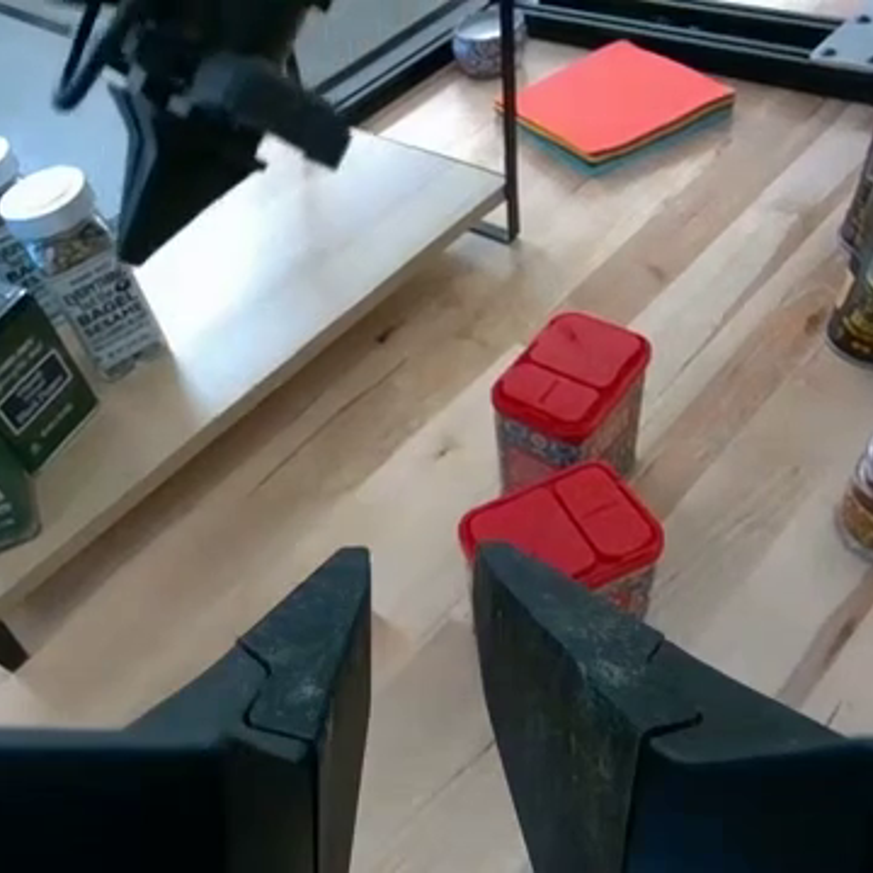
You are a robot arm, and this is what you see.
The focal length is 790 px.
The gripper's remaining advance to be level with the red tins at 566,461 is 211 mm.
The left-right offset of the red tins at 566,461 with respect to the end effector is 84 mm to the right.
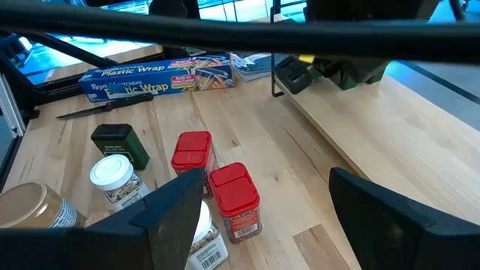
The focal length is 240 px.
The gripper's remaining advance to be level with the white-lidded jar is 142 mm.
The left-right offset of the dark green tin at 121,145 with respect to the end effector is 199 mm to the left.
